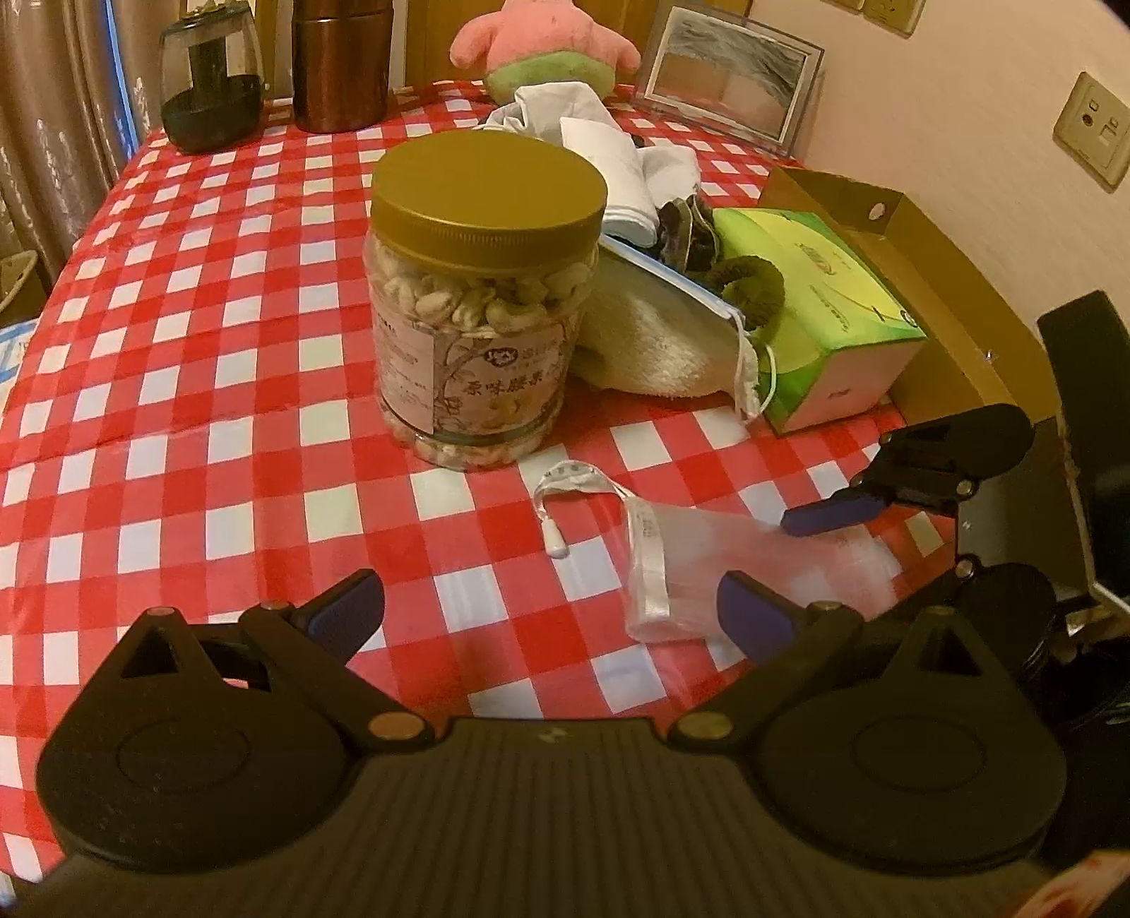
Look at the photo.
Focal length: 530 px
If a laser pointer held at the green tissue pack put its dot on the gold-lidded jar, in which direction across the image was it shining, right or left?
Left.

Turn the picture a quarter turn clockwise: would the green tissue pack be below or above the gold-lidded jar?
Below.

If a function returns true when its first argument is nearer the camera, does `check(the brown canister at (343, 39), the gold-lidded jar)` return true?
No.

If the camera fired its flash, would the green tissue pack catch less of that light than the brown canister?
No.

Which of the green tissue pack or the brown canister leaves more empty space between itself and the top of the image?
The green tissue pack.

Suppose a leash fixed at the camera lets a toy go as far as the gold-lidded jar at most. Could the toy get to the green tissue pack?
No.

